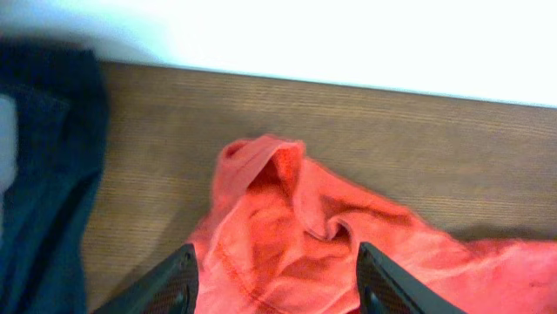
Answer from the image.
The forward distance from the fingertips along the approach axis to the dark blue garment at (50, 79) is 9.7 centimeters.
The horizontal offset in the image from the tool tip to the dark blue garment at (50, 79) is 13.4 centimeters to the left.
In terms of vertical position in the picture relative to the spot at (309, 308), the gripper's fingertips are further up.
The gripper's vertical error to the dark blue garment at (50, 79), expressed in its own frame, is 4.1 centimeters up.
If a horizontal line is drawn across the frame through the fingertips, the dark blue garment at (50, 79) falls above it.
